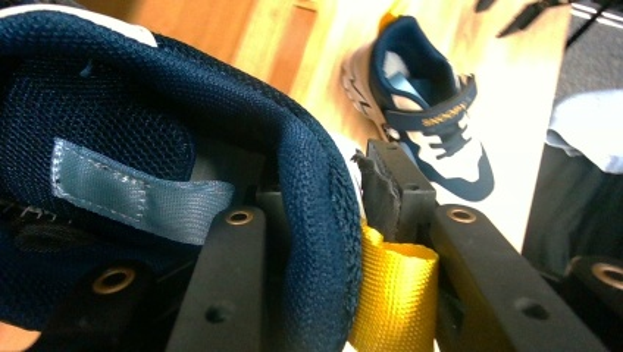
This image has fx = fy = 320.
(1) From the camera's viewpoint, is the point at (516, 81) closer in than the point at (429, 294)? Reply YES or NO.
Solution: NO
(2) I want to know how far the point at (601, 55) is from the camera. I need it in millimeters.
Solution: roughly 924 mm
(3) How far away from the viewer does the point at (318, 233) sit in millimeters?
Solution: roughly 73 mm
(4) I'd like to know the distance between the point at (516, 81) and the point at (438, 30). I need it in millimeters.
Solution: roughly 113 mm
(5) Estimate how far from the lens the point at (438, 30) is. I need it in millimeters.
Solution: roughly 393 mm
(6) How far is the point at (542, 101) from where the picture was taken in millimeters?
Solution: roughly 379 mm
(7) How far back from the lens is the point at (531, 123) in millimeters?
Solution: roughly 375 mm
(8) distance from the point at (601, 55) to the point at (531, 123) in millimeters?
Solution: roughly 854 mm
